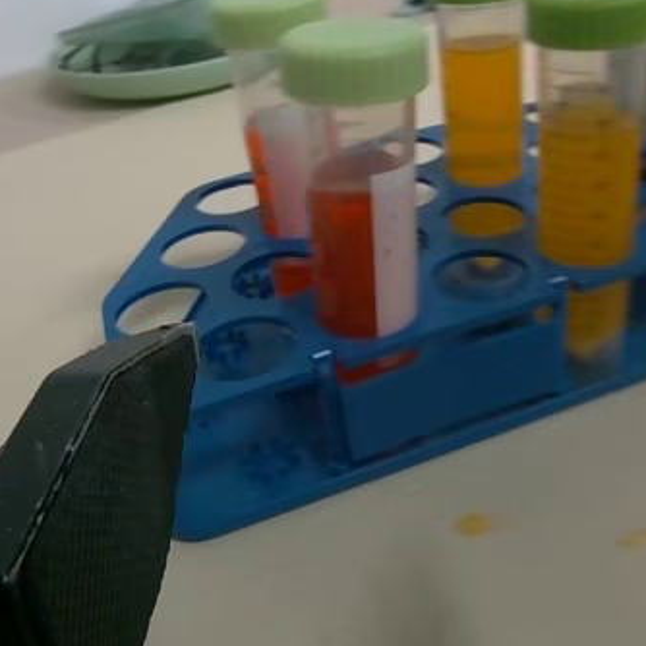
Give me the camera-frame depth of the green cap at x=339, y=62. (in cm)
Somewhere near 16.0cm.

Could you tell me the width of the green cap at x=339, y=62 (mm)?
The green cap at x=339, y=62: about 32mm.

